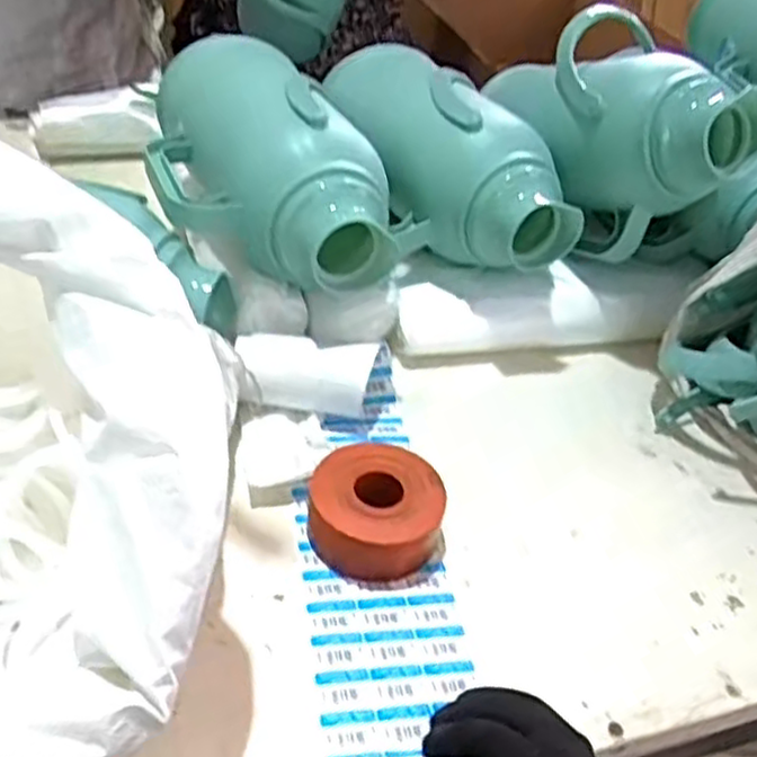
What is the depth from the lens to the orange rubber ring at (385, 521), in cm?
60.1
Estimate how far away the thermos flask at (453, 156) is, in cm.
83.9
